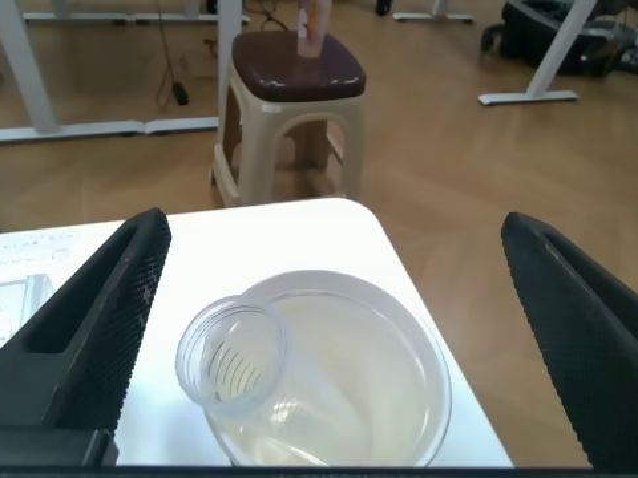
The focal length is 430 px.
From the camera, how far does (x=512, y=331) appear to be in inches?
45.41

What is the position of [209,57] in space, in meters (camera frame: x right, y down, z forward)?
(-0.498, -0.822, 1.940)

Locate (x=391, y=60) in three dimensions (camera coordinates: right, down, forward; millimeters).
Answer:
(359, -890, 2166)

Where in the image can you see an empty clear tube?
(230, 352)

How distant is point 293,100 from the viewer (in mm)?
951

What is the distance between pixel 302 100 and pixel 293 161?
526 mm

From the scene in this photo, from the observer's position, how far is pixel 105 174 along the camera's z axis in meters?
1.329

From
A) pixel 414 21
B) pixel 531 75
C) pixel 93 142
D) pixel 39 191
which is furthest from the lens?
pixel 414 21

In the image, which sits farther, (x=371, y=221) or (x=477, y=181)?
(x=477, y=181)

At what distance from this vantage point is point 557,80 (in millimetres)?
2314

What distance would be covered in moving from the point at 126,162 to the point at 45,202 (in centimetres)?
27.5

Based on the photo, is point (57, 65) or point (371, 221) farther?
point (57, 65)

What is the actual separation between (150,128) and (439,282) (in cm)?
108.3

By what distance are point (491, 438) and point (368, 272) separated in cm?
11.3

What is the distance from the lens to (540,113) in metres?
2.026

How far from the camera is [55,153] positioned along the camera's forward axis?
1357 mm

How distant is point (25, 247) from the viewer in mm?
251

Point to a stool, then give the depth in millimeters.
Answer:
(286,80), 942 millimeters

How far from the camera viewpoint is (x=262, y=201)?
1101mm
